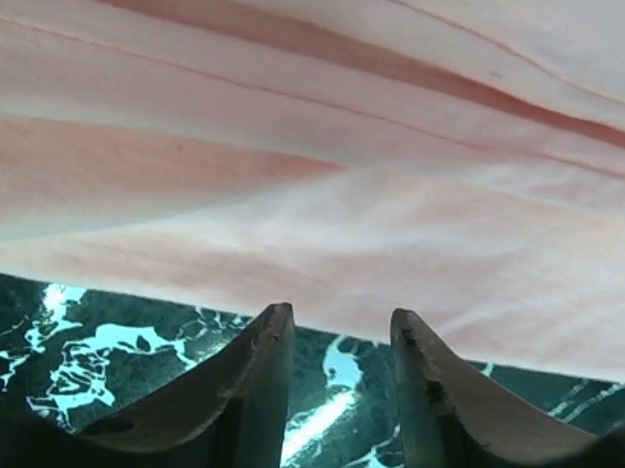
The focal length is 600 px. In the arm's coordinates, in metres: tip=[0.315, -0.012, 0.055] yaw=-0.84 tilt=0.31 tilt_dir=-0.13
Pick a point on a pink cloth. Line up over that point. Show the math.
Pink cloth: pixel (520, 108)
Where the gripper would land: (312, 230)
Gap right in the picture ~ 0.060 m
Gap up in the picture ~ 0.036 m
Picture right, in the arm's axes = (cos(yaw), sin(yaw)) = (cos(-0.84), sin(-0.84)) = (0.667, -0.745)
Picture up, in the arm's axes = (-sin(yaw), cos(yaw)) = (0.745, 0.667)
Move = gap right * picture right + gap up * picture up = 0.060 * (0.667, -0.745) + 0.036 * (0.745, 0.667) = (0.067, -0.021) m
Target = tip + move = (0.315, -0.012) + (0.067, -0.021) = (0.382, -0.033) m
Distance to move = sqrt(0.067**2 + (-0.021)**2) = 0.070 m
Already lined up (within 0.02 m)? 0.070 >= 0.02, so no
